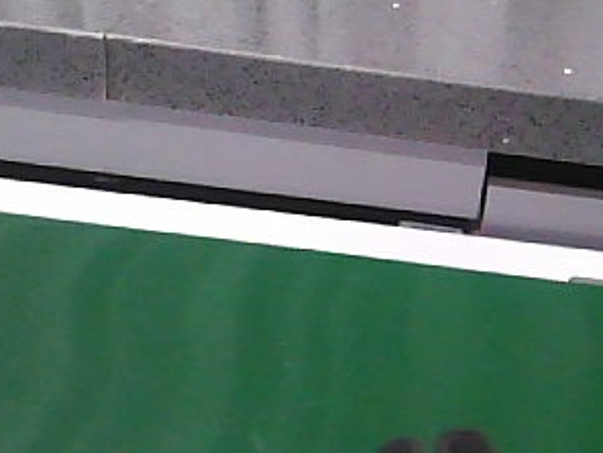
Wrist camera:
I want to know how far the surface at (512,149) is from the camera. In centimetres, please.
56.5 cm
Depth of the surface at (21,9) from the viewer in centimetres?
61.1 cm
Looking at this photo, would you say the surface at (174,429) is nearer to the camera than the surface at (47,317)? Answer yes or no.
yes
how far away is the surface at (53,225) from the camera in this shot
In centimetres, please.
42.2 cm
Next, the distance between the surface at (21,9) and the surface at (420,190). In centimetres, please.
25.4 cm
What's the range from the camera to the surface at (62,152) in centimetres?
62.0 cm
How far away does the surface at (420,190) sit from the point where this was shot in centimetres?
59.9 cm
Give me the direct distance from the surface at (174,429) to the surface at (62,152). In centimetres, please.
34.7 cm
